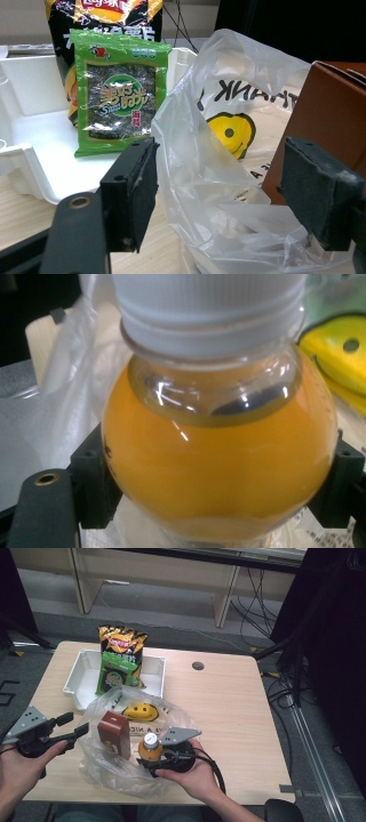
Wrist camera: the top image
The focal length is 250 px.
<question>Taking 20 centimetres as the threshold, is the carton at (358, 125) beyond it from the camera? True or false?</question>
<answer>False.</answer>
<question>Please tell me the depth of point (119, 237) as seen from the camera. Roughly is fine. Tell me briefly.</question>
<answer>Around 8 centimetres.</answer>
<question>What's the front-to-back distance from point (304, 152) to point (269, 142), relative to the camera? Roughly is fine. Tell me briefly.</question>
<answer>Approximately 27 centimetres.</answer>
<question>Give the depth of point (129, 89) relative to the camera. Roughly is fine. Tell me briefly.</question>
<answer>Somewhere near 31 centimetres.</answer>
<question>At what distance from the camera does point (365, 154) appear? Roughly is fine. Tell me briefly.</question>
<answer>10 centimetres, roughly.</answer>
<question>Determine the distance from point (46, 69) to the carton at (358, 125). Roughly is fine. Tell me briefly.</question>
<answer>Somewhere around 37 centimetres.</answer>
